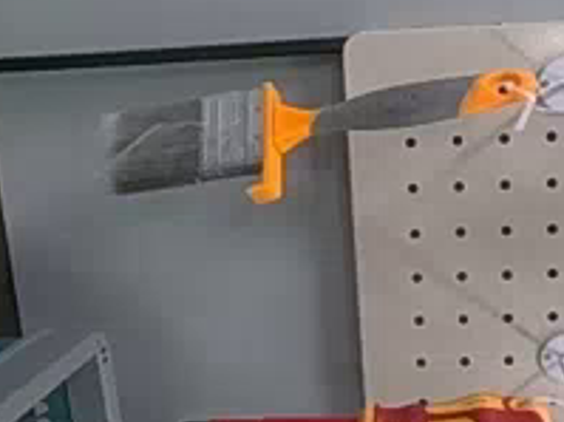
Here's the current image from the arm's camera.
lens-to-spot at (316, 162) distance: 42.1 cm
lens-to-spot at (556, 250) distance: 36.4 cm
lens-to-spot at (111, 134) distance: 37.8 cm
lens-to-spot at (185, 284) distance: 46.2 cm
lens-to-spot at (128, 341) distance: 48.1 cm
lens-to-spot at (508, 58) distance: 35.3 cm
